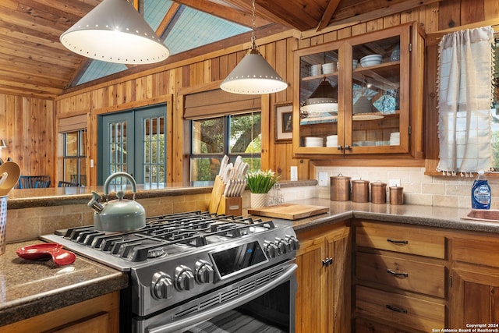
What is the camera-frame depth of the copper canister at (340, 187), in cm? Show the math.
Opposite edges: (340, 174), (340, 201)
Physical size across the view ≈ 22.1 cm
Apparent size = 201 − 174 = 27 px
Focal length ≈ 340 px
Distance from the camera = focal length × physical size / apparent size = 340 × 22.1 / 27 = 278.3 cm
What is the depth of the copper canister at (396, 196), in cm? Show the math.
Opposite edges: (396, 186), (396, 205)
Physical size across the view ≈ 13.9 cm
Apparent size = 205 − 186 = 19 px
Distance from the camera = focal length × physical size / apparent size = 340 × 13.9 / 19 = 248.7 cm
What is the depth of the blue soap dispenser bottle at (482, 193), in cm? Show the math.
Opposite edges: (481, 171), (481, 209)
Physical size across the view ≈ 23.7 cm
Apparent size = 209 − 171 = 38 px
Distance from the camera = focal length × physical size / apparent size = 340 × 23.7 / 38 = 212.1 cm
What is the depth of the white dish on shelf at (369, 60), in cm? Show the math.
Opposite edges: (359, 63), (382, 58)
Physical size across the view ≈ 16.4 cm
Apparent size = √((382 − 359)² + (63 − 58)²) = 24 px
Distance from the camera = focal length × physical size / apparent size = 340 × 16.4 / 24 = 232.3 cm
